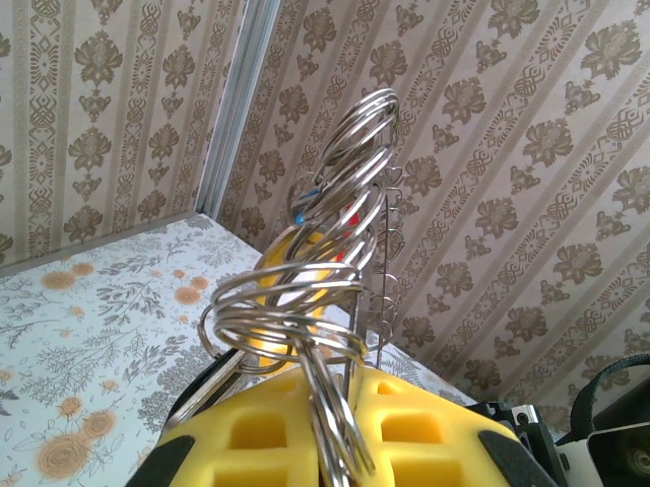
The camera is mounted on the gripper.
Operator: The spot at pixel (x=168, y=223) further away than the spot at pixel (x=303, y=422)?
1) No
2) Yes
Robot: 2) Yes
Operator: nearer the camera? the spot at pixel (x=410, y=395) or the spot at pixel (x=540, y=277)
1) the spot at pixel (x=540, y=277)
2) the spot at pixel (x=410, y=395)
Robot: 2) the spot at pixel (x=410, y=395)
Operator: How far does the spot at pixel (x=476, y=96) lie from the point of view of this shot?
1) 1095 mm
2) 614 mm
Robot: 2) 614 mm
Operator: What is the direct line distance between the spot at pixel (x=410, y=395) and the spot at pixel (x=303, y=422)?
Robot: 22 mm
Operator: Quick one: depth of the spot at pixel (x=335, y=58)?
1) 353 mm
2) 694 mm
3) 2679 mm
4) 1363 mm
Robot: 2) 694 mm
